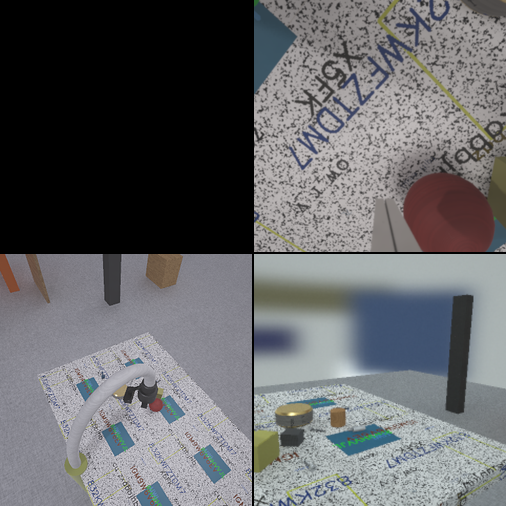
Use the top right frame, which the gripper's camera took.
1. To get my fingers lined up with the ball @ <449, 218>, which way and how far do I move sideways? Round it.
Looks like 5 cm right.
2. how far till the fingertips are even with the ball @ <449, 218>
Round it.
Something like 3 cm.
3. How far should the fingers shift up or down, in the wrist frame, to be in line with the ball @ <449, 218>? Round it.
Jog 3 cm down.
